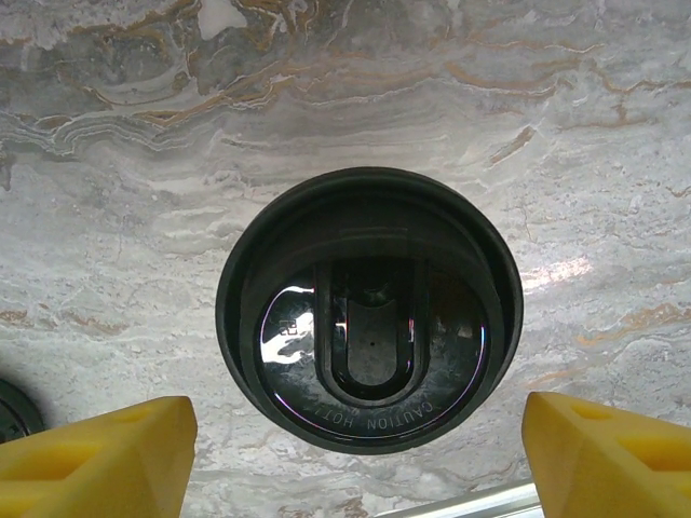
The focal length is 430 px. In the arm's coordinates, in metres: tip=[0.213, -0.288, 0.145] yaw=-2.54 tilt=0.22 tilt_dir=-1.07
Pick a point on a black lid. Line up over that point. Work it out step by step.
Black lid: at (368, 313)
Going straight down, the gripper lands at: (355, 373)
Offset right in the picture ≈ 0.003 m
Offset up in the picture ≈ 0.017 m
Picture right, in the arm's axes = (cos(yaw), sin(yaw)) = (cos(-2.54), sin(-2.54)) = (-0.824, -0.566)
Picture up, in the arm's axes = (-sin(yaw), cos(yaw)) = (0.566, -0.824)
Move = offset right × picture right + offset up × picture up = 0.003 × (-0.824, -0.566) + 0.017 × (0.566, -0.824) = (0.007, -0.016) m
Goal = tip + move = (0.213, -0.288) + (0.007, -0.016) = (0.220, -0.304) m
Length of the move = √(0.007² + (-0.016)²) = 0.017 m
Lined up before the move (within 0.02 m)? 0.017 < 0.02, so yes
